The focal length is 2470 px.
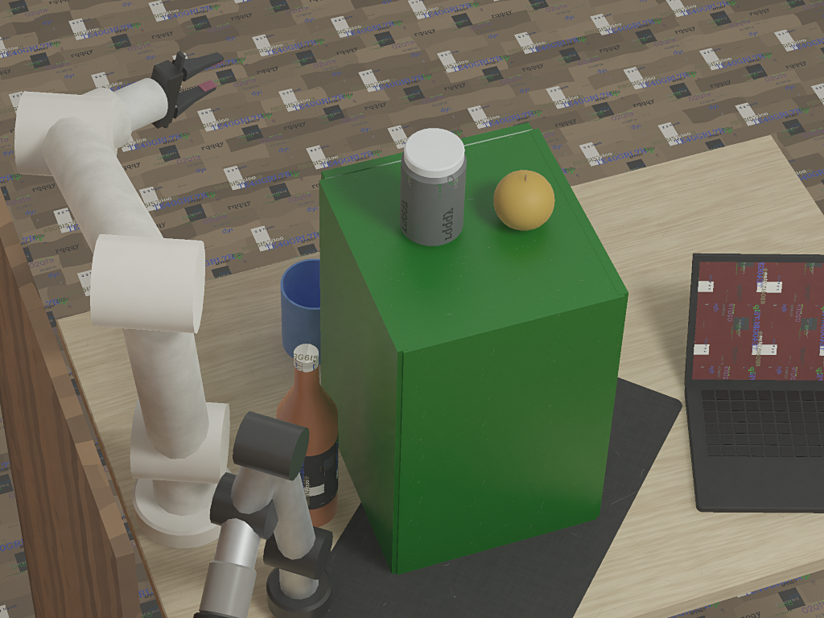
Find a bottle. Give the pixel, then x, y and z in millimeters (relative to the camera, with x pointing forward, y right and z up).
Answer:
[323,436], at (3019, -109, -156)

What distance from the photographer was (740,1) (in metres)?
5.249

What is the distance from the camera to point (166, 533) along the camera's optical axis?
10.183 ft

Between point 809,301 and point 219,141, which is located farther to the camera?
point 219,141

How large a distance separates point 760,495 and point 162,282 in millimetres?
947

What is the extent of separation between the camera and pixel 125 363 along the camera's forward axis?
3.326 m

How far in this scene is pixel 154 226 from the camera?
9.008ft

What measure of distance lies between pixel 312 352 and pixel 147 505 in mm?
340

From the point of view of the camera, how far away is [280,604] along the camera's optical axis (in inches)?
119.43

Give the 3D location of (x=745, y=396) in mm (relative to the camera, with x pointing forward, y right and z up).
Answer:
(3295, 444, -116)

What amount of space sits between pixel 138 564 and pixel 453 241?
5.068 ft

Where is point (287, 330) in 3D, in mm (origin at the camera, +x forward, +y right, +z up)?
(3305, -166, -28)

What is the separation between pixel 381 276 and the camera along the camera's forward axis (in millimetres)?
2859

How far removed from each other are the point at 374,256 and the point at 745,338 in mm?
637

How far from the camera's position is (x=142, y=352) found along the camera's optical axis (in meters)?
2.751

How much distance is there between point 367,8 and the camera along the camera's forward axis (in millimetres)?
5208

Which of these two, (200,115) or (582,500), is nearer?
(582,500)

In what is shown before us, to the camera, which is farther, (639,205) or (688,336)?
(639,205)
